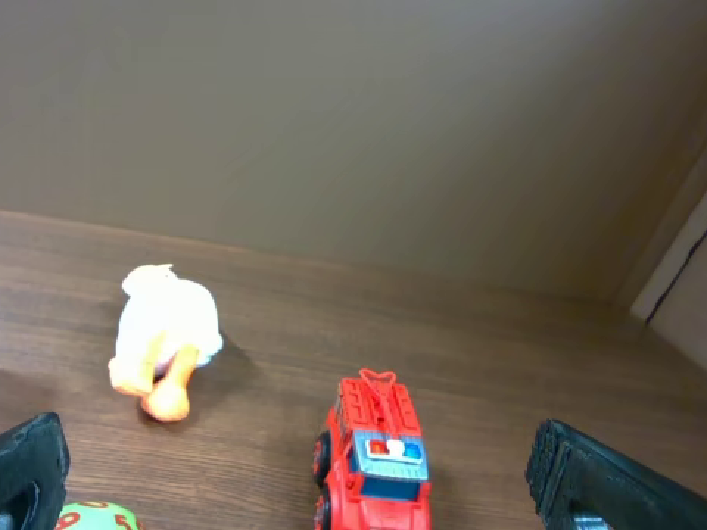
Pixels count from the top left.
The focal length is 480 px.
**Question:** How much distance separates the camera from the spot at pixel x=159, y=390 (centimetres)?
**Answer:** 32.3 cm.

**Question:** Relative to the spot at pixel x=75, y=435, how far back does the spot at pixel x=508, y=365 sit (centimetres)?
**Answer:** 20.8 cm.

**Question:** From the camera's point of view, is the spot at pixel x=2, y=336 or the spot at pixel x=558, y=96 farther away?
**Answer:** The spot at pixel x=558, y=96.

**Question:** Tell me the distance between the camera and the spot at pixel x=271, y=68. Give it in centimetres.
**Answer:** 52.4 cm.

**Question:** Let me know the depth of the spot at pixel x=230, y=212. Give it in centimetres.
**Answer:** 59.4 cm.

